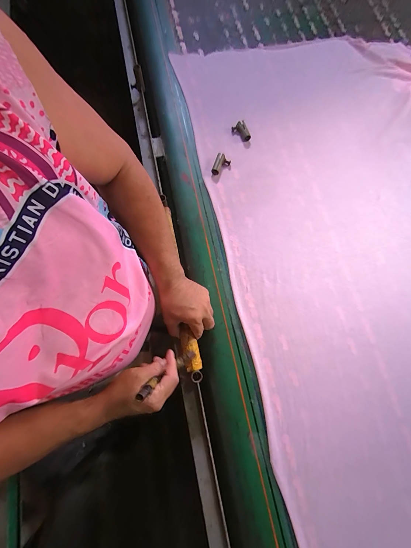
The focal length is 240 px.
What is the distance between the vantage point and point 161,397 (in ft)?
1.295

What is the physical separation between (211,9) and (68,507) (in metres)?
2.161

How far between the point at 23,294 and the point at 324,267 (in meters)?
0.597

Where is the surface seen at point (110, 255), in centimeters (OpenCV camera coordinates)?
(-12.8, -2.5, 31.9)

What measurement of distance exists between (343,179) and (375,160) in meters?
0.121

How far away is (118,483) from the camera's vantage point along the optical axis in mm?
1206

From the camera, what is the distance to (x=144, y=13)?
2.581 feet

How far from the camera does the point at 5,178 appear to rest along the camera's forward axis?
202mm

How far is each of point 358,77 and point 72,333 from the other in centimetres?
108.0

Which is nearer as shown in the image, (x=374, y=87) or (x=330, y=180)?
(x=330, y=180)

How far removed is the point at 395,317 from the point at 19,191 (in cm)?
72.7

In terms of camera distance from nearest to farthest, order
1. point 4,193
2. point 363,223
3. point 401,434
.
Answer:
1. point 4,193
2. point 401,434
3. point 363,223

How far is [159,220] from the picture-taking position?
17.14 inches

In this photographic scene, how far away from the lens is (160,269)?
45.3 cm

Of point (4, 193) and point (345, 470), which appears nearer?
point (4, 193)

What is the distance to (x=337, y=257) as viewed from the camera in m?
0.602

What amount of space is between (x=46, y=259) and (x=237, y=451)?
0.496m

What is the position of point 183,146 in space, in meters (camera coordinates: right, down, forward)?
(-0.063, -0.359, 0.671)

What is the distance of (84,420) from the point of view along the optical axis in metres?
0.360

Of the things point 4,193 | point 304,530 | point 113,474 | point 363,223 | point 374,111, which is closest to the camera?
point 4,193

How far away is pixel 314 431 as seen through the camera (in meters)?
0.491

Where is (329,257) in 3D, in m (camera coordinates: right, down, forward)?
(0.313, -0.042, 0.602)

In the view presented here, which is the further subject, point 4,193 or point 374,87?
point 374,87
